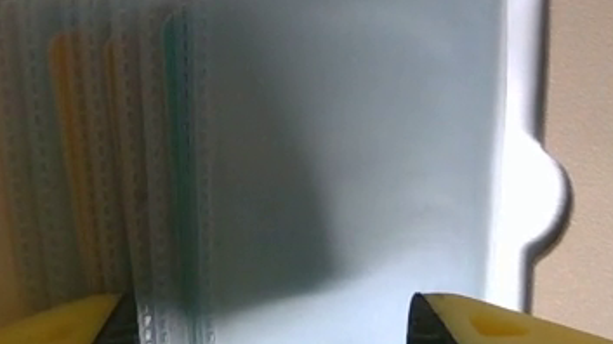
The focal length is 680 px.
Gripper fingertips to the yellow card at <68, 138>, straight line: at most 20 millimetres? No.
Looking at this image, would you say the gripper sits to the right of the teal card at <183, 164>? Yes.
